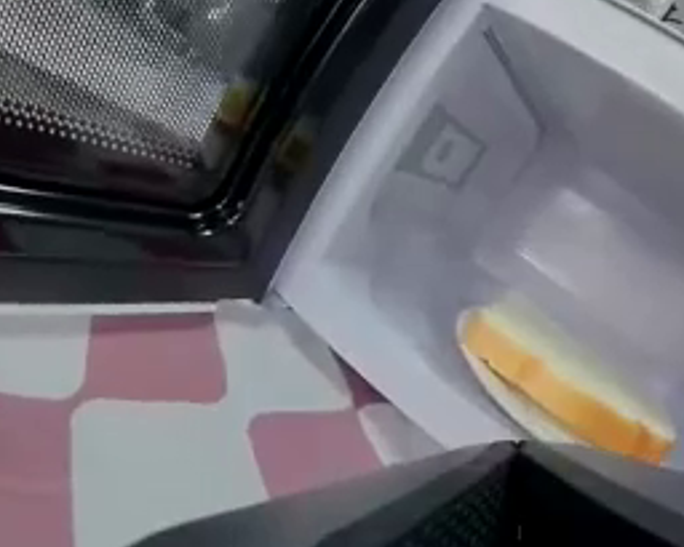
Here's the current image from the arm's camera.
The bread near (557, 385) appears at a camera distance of 16.5 centimeters.
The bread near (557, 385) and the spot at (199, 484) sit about 15.5 centimeters from each other.
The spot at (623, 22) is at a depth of 13.0 centimeters.
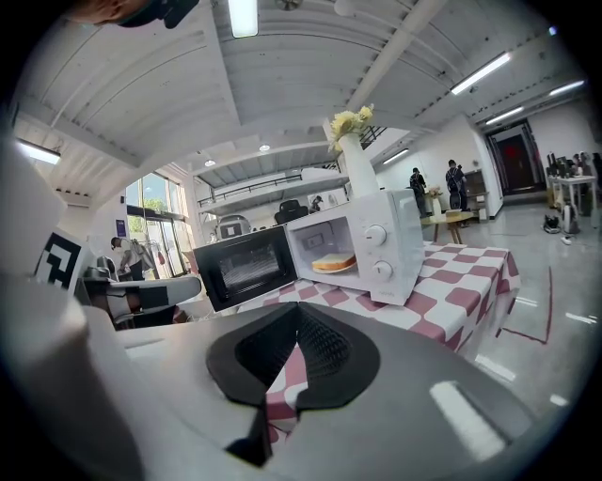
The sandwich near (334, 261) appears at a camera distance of 43.3 centimeters.
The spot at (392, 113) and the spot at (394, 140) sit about 100.7 centimeters from each other.
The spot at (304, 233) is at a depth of 62.6 centimeters.
